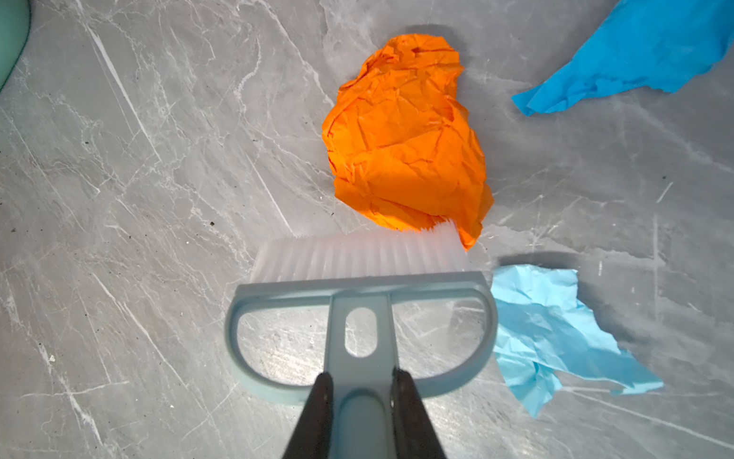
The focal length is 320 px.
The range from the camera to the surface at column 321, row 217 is 21.5 centimetres.
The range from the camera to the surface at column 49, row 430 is 29.7 centimetres.
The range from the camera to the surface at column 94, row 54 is 25.8 centimetres.
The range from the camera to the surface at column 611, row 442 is 18.0 centimetres.
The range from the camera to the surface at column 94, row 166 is 26.5 centimetres.
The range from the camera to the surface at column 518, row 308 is 17.8 centimetres.
